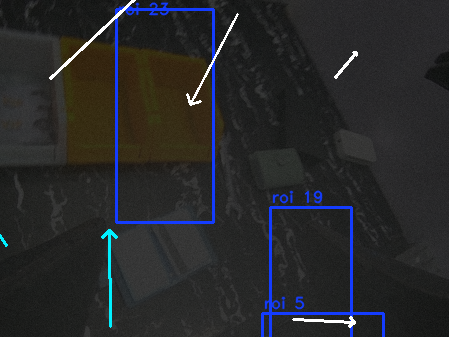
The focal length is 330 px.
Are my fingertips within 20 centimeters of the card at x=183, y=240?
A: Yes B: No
B
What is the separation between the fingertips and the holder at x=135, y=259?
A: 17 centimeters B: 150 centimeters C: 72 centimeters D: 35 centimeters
D
